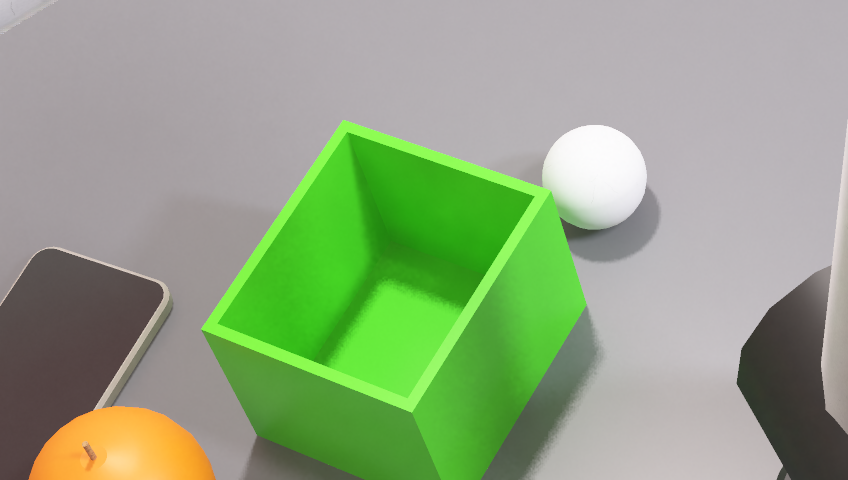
Query: Does the bin at <391, 306> fall at a range of less than 2000 mm from the camera? Yes or no?
Result: Yes.
Query: I'd like the distance from the camera to the ball at <595, 176>. Tell me briefly.
Result: 1066 mm or so.
Query: Tell me how far into the scene the spot at pixel <59, 252> sits, measured from the camera. Tell me briefly.
Result: Looks like 1145 mm.
Query: Depth reading at the spot at pixel <746, 113>? Answer in a sentence.
Result: I'd estimate 1116 mm.
Query: is the spot at pixel <86, 311> closer than 800 mm to the camera
Yes or no?
Result: No.
Query: Now find how far the ball at <595, 176> is from the bin at <391, 306>. Tell me briefly.
Result: Straight line: 102 mm.
Query: Estimate how far from the lens the spot at pixel <471, 183> is. Tell me briefly.
Result: About 1034 mm.
Query: Distance of the spot at pixel <302, 303> from the lens? Answer in a sentence.
Result: I'd say 1066 mm.
